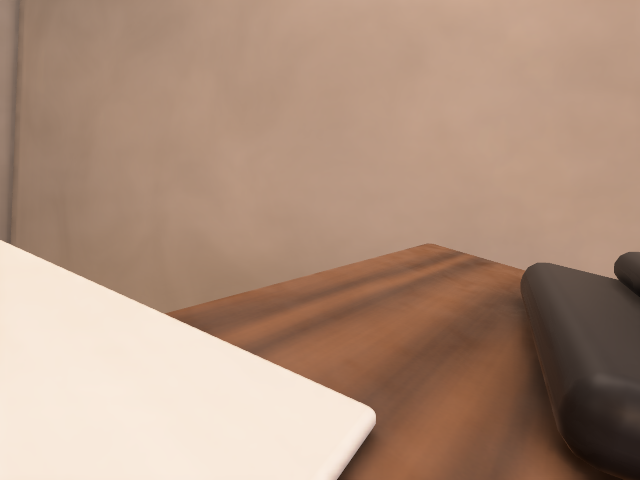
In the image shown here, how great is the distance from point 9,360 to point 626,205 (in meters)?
0.89

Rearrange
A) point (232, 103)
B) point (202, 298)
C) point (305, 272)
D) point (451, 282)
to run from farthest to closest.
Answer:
1. point (202, 298)
2. point (232, 103)
3. point (305, 272)
4. point (451, 282)

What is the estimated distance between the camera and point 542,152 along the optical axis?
82.0cm

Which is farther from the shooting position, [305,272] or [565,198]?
[305,272]

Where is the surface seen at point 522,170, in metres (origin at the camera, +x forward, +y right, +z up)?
(0.841, 0.386, 0.133)

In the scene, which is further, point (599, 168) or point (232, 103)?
point (232, 103)

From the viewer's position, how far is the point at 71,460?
0.320 ft

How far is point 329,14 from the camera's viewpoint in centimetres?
103.5

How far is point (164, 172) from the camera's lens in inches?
54.96

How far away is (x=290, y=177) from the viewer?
1.13 m

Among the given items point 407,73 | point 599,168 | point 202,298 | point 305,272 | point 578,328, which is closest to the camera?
point 578,328

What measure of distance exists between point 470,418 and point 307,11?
1.10 metres

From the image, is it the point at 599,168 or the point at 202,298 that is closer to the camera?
the point at 599,168

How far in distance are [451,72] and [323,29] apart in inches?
13.36

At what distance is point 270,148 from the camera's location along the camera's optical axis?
116.1 centimetres

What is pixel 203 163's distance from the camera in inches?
51.15

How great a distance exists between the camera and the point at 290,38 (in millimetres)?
1099

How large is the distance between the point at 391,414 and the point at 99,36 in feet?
5.74

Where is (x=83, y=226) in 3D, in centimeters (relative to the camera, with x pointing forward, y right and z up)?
(167.0, -89.6, 5.1)

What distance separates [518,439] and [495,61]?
0.85 meters

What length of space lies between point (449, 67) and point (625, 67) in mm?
301

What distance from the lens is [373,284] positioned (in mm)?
299

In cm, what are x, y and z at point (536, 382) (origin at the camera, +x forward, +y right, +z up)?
(19.9, 9.8, -6.4)
